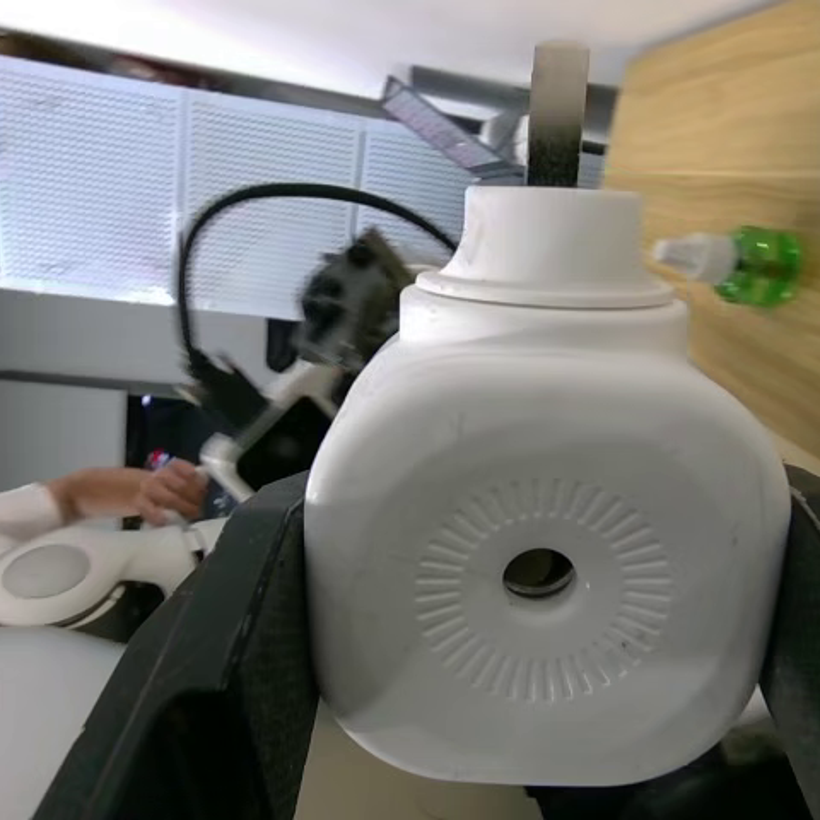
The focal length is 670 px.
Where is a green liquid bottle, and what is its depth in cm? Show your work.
Position in the image: (750, 265)
Edge pixels: (722, 295), (730, 234)
Span in pixels = √((730 - 722)² + (295 - 234)²) = 62 px
Actual span ≈ 3.5 cm
Depth = focal length × actual span / span in pixels = 670 × 3.5 / 62 = 37.8 cm
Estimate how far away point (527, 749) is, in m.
0.08
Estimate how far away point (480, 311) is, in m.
0.08
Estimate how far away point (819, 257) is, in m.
0.38
